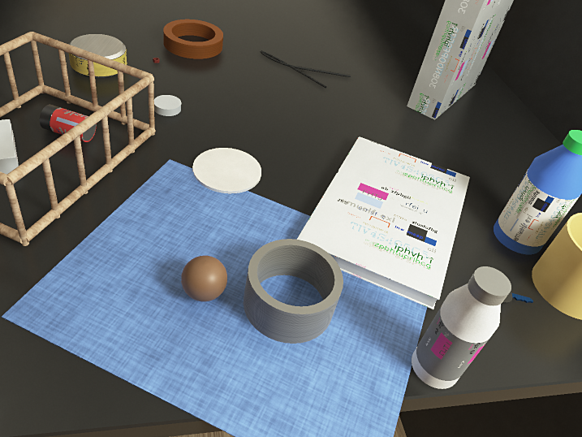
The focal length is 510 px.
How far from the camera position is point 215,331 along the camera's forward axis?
48.8cm

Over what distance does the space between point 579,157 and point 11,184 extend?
583 mm

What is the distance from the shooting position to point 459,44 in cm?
76.0

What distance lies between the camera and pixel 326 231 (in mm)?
586

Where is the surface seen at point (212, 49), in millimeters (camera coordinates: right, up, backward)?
(-136, 291, -872)

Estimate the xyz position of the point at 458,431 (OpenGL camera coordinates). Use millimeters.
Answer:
(380, -485, -1175)

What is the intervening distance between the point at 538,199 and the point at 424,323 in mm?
203

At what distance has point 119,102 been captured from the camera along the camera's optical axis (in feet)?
1.920

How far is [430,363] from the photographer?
1.535ft

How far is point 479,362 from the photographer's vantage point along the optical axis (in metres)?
0.514

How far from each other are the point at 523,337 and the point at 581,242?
158 millimetres

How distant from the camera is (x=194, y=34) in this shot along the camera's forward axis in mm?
929

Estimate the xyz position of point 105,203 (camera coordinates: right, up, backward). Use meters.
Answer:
(-0.215, 0.017, -0.588)

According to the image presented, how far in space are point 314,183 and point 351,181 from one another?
4.9 centimetres

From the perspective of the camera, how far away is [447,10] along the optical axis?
29.36 inches

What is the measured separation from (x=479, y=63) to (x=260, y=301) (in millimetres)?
660

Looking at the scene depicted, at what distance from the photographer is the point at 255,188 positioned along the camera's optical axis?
0.650 m
